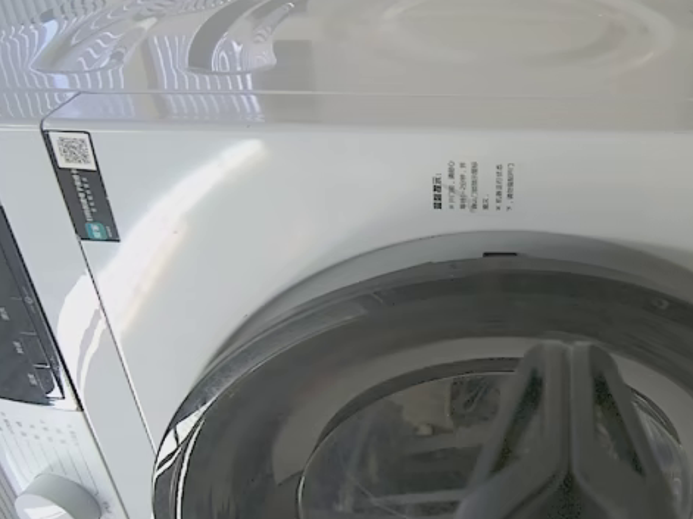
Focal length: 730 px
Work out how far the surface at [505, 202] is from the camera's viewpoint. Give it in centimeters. about 37.7 centimeters
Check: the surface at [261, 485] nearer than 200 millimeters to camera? no
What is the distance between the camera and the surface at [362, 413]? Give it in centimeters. about 47.2 centimeters
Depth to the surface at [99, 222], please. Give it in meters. about 0.431 meters
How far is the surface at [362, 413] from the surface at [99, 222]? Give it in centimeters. about 18.8 centimeters
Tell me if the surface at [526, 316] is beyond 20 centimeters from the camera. yes
